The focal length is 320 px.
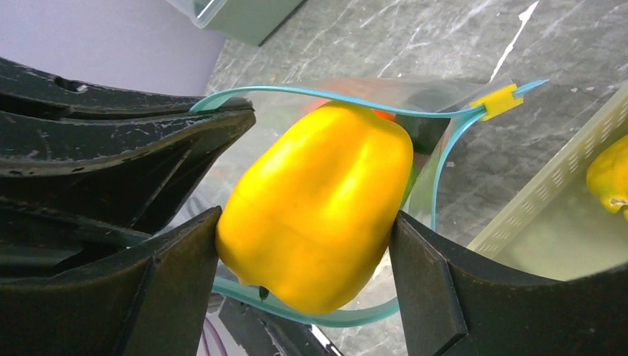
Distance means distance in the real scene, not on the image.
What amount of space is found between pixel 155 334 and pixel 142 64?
2.106 ft

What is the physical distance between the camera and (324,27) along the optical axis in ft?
1.561

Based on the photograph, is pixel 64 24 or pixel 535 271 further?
pixel 64 24

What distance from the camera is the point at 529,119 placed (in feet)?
0.982

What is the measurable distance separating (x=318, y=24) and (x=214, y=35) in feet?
0.904

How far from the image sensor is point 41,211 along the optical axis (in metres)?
0.096

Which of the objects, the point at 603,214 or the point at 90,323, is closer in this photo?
the point at 90,323

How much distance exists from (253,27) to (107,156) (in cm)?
47.6

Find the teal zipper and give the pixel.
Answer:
(296, 92)

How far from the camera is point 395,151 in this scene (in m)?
0.130

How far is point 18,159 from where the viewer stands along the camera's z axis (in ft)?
0.263

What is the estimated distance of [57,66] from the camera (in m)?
0.520

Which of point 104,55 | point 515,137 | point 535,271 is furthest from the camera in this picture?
point 104,55

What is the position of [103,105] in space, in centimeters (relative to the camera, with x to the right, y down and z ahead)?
(-7.8, -2.5, 11.5)

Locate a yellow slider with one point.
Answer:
(496, 101)

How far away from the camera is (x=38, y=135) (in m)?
0.090

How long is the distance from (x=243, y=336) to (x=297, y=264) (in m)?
0.426

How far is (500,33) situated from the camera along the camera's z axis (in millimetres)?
325

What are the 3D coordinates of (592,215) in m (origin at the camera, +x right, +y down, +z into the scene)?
(0.224, 0.032, 0.261)
